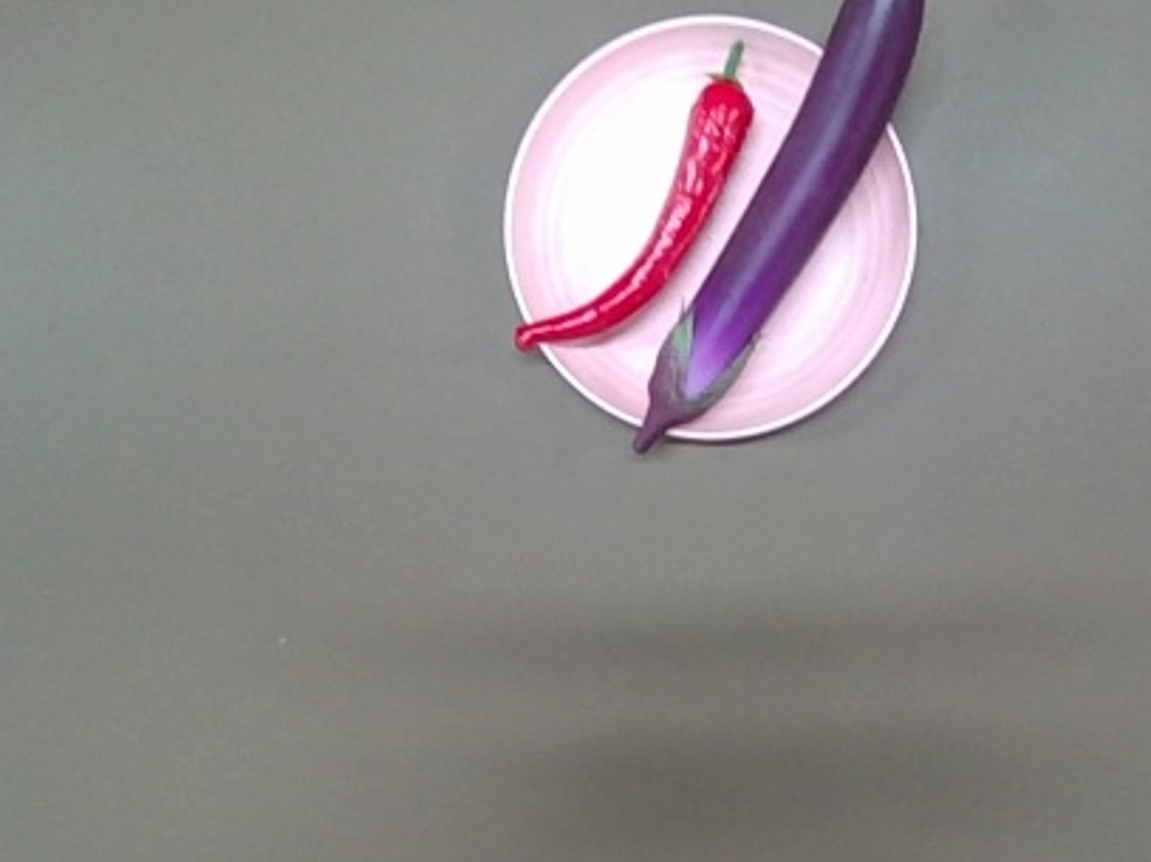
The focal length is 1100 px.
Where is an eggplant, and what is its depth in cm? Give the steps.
Position in the image: (798, 159)
Endpoints: (759, 190), (829, 227)
Size in the image = √((829 - 759)² + (227 - 190)²) = 79 px
True size ≈ 3.6 cm
Depth = focal length × true size / size in the image = 1100 × 3.6 / 79 = 50.1 cm
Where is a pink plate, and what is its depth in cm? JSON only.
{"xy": [600, 173], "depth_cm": 53.9}
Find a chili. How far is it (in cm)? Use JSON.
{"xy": [680, 216], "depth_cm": 51.8}
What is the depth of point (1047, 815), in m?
0.571
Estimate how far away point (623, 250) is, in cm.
54.3
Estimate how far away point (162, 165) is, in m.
0.547
